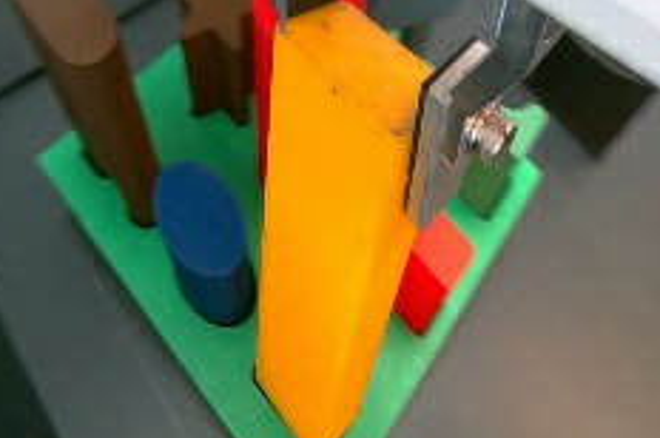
To slide the blue cylinder at 197,217 away from the brown block at 75,35, which way should I push it, right or left, from the camera's view? Return JSON.
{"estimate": "right"}
With x increasing toward the image's left edge, which of the blue cylinder at 197,217 or the brown block at 75,35 has the larger x? Return JSON.
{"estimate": "the brown block"}
Someone facing the camera is told to glance toward the green board at 220,362. With 12 o'clock straight ahead, should they glance nearer 3 o'clock or 9 o'clock? Return JSON.
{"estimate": "3 o'clock"}
Relative to the short red block at 439,257, is the camera's pointing error a leftward one? Return JSON.
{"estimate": "yes"}
